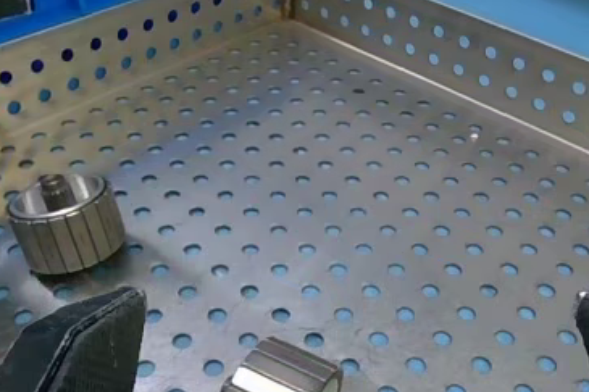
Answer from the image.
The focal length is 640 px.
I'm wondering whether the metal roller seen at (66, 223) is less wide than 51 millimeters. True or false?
True

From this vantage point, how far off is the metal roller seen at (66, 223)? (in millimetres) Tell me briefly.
The distance from the camera to the metal roller seen at (66, 223) is 212 millimeters.

